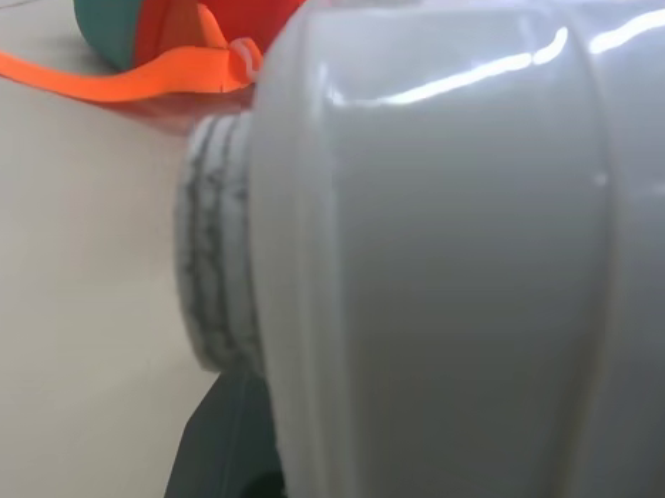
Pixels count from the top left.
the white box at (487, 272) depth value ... 4.7 centimeters
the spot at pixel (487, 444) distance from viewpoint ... 4.7 centimeters
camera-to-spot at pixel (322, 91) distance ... 5.1 centimeters
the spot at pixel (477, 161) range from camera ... 4.8 centimeters
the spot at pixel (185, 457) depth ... 6.2 centimeters
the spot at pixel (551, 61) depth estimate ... 5.2 centimeters
